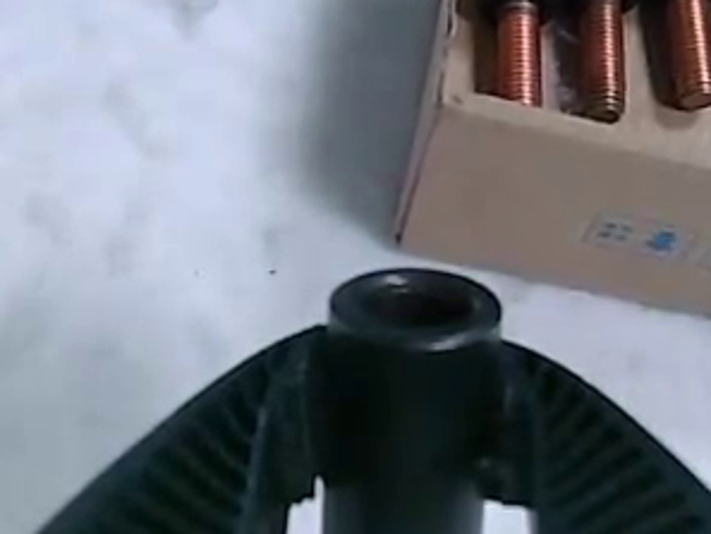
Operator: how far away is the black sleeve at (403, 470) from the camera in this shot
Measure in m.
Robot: 0.124m
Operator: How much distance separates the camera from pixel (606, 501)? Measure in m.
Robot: 0.102m
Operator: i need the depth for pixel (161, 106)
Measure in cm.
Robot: 22.6cm
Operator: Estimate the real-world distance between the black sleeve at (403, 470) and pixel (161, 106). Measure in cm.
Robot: 12.5cm
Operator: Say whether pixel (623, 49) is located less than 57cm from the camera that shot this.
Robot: yes
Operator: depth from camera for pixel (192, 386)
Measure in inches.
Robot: 7.8in
